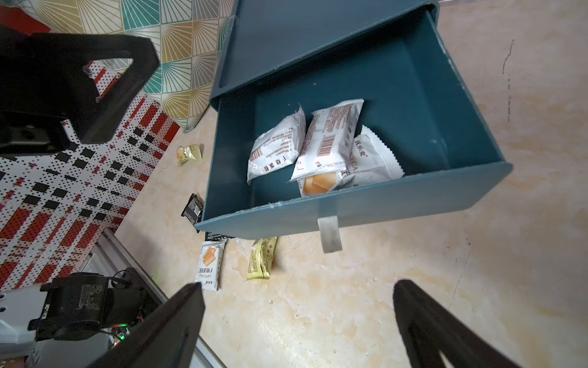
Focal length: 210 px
**How far should you strafe to line up with the yellow packet at pixel (262, 247)?
(A) 2 inches to the right
(B) 2 inches to the left**
(B)

**what's the forward distance to the yellow packet at pixel (262, 247) from the fingertips along the gripper's pointing direction
(A) 5 inches
(B) 8 inches**
(B)

**How far forward of the tool tip is the white cookie packet at pixel (213, 248), along the tool axis?
(A) 14 inches
(B) 9 inches**
(B)

**If the gripper were to line up with the white cookie packet at pixel (213, 248), would it shift left or right?
(A) left
(B) right**
(A)

